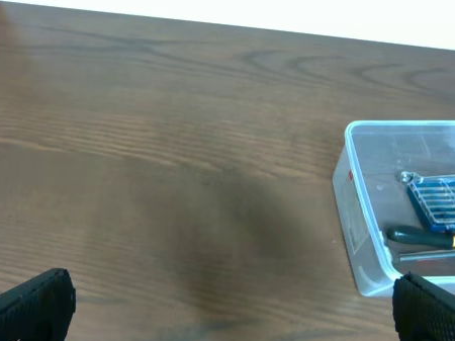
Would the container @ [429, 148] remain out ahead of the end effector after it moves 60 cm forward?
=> No.
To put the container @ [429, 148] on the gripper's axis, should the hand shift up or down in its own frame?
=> Down.
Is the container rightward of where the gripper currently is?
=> Yes.
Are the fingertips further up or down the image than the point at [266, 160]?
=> Down.
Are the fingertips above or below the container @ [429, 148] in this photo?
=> Below.
